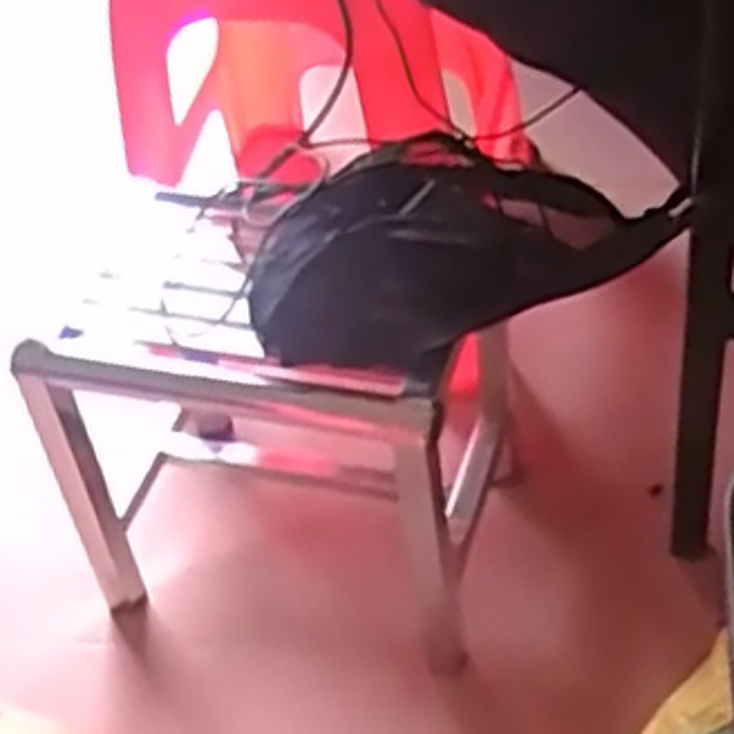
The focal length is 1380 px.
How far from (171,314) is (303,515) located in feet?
0.968

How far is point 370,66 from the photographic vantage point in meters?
1.247

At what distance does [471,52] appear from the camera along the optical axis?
159.9 cm

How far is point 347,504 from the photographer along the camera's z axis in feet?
4.198

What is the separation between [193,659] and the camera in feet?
4.002

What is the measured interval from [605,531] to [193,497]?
0.360 metres

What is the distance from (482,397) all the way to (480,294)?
32.5 centimetres

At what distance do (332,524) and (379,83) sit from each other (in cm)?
41.2

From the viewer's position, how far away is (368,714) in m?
1.163

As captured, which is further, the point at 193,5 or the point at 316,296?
the point at 193,5

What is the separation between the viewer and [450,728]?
113.9 cm

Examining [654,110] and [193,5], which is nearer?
[654,110]

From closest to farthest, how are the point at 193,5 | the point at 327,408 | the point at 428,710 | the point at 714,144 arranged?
the point at 714,144 < the point at 327,408 < the point at 428,710 < the point at 193,5

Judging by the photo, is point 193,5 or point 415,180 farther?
point 193,5

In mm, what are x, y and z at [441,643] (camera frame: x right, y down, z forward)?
(64, 228, 1186)

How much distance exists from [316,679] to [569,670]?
0.718ft

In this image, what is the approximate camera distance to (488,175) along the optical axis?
3.495ft

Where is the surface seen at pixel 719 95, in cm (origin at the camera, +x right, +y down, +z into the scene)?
(22.8, -17.5, 86.9)

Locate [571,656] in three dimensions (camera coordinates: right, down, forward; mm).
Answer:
(163, 227, 1118)

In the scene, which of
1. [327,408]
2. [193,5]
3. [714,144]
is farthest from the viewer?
[193,5]

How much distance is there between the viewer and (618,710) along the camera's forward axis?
1074 millimetres

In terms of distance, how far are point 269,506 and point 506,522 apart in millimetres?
214

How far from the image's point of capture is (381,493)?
1.197m
